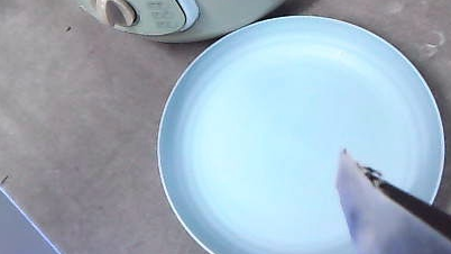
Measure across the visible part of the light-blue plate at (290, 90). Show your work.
Real span ≈ 20.0 cm
Opposite edges: (198, 242), (396, 50)
Span in the image = √((396 - 198)² + (242 - 50)²) = 276 px
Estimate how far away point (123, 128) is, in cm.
44.0
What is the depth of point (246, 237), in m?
0.357
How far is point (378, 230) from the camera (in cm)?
9.3
